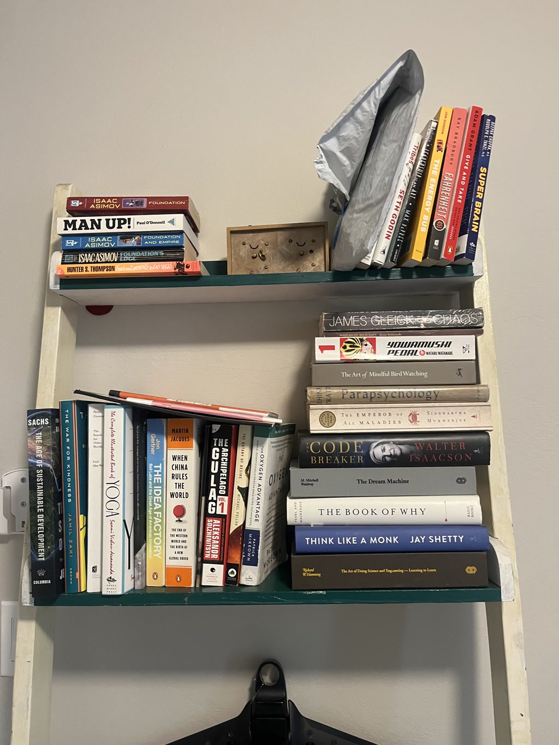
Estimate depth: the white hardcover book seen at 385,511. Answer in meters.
0.731m

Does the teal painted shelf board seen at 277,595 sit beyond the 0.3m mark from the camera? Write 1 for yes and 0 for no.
1

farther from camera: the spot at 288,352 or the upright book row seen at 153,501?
The spot at 288,352

